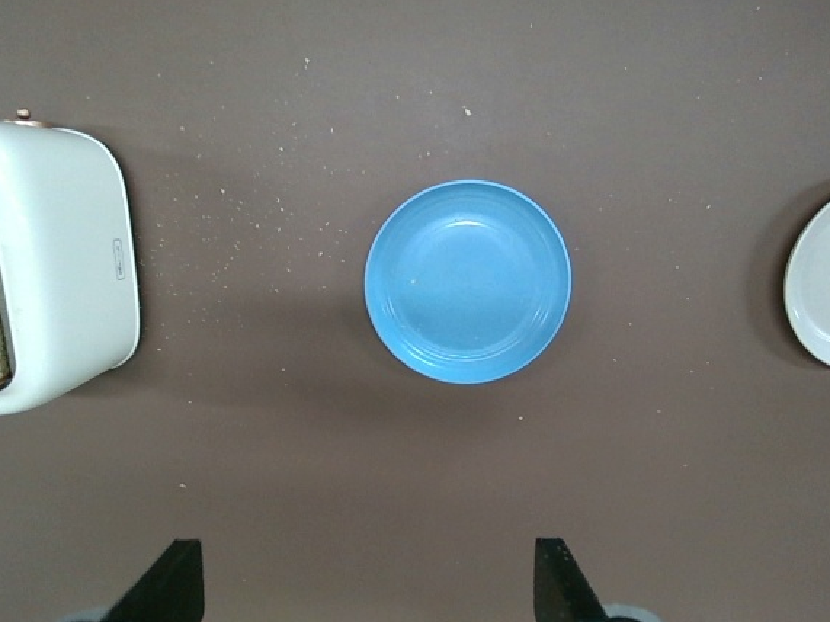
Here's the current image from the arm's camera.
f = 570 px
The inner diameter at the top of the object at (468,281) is 18.6 cm.
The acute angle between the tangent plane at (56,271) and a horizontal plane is 85 degrees.
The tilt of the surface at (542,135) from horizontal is 0 degrees.
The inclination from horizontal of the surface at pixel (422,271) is 1 degree.
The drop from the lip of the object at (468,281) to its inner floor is 1.8 cm.
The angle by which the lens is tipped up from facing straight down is 12 degrees.
